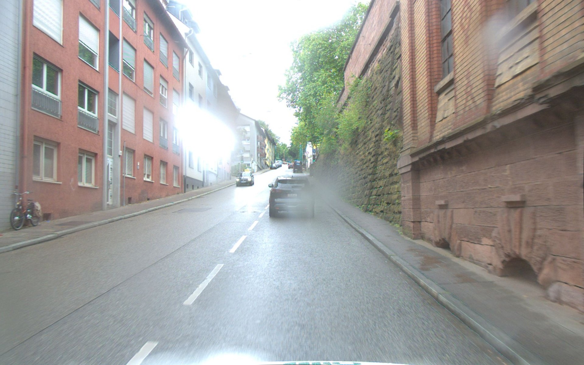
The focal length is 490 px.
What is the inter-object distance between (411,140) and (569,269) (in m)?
6.98

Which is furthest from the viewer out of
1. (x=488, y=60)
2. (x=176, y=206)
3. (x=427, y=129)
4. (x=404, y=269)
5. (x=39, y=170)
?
(x=176, y=206)

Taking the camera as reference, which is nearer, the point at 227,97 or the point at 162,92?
the point at 162,92

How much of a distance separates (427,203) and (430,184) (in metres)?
0.52

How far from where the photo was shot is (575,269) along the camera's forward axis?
564cm

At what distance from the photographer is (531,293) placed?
637 cm

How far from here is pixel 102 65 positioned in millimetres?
22771

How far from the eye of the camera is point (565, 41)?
572cm

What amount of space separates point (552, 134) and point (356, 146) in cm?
2306

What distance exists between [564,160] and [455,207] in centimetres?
389

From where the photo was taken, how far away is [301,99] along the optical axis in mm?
63633

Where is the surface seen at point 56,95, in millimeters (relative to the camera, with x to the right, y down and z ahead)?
(-9281, -3109, 18949)

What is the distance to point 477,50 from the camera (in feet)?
27.5

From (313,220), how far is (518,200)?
39.7ft

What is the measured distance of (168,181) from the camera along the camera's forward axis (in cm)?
3460

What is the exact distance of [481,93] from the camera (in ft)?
26.9

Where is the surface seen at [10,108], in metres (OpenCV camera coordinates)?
(-8.95, -2.12, 15.33)

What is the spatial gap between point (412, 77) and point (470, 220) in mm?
4637

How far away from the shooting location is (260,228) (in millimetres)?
15823

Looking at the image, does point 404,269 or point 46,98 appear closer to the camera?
point 404,269

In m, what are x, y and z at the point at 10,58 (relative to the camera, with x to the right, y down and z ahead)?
(-8.99, -3.64, 15.44)

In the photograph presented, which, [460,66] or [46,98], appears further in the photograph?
[46,98]

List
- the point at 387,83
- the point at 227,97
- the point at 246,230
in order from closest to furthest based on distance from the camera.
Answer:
the point at 246,230, the point at 387,83, the point at 227,97
